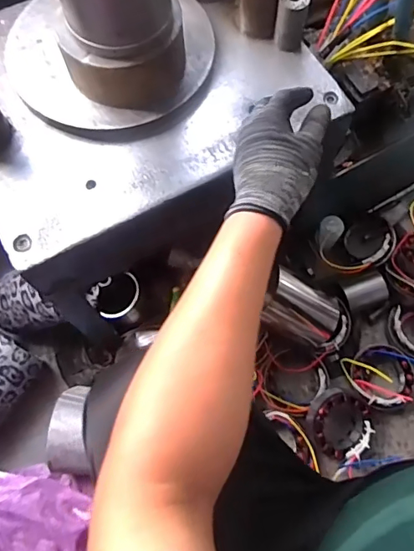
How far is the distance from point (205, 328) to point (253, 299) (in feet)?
0.185

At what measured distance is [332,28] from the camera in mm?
723

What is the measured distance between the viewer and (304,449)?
2.797 feet

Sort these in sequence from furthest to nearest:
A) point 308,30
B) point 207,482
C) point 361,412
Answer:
1. point 361,412
2. point 308,30
3. point 207,482

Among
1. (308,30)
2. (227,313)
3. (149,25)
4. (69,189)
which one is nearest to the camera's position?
(227,313)

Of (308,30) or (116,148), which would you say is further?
(308,30)

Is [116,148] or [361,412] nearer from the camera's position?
[116,148]

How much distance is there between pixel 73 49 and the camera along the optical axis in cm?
53.5

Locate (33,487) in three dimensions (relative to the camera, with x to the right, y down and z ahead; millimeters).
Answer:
(-220, 269, 652)

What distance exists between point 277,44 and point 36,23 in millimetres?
320

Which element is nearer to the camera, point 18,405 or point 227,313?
point 227,313

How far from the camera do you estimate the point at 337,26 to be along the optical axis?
0.720 m

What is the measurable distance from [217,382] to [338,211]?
0.685 m

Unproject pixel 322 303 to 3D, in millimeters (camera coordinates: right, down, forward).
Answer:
(204, 50, 857)

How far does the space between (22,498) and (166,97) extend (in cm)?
53.4

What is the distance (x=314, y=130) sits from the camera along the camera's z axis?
18.01 inches

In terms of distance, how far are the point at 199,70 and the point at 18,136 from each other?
241 millimetres

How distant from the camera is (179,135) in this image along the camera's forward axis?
599 millimetres

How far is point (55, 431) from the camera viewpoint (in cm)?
79.9

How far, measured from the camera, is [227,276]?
0.420 metres

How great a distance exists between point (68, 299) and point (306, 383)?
492 mm

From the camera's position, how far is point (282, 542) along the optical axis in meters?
0.474

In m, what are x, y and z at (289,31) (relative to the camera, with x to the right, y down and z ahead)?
(0.108, -0.317, 0.609)
